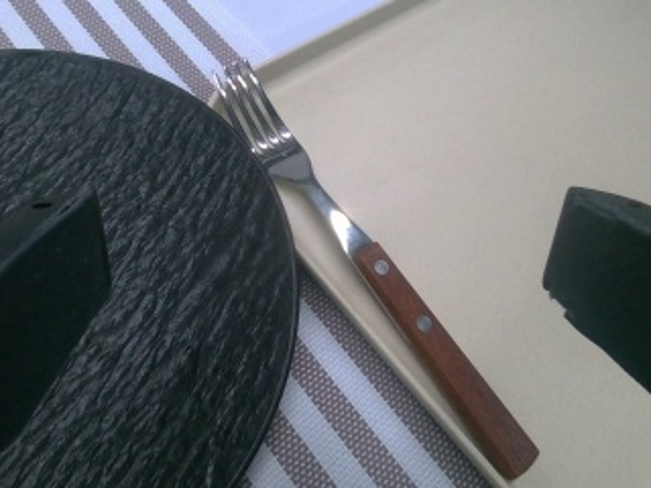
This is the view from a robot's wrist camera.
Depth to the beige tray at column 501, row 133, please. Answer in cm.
Estimated at 23.8 cm.
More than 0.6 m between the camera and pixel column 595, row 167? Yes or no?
no
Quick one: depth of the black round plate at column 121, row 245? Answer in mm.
Looks like 166 mm.
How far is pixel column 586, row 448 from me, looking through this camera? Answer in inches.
The depth is 6.9 in.
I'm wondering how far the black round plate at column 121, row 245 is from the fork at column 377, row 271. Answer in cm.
Roughly 10.1 cm in a straight line.
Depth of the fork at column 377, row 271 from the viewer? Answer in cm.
It's 17.7 cm away.
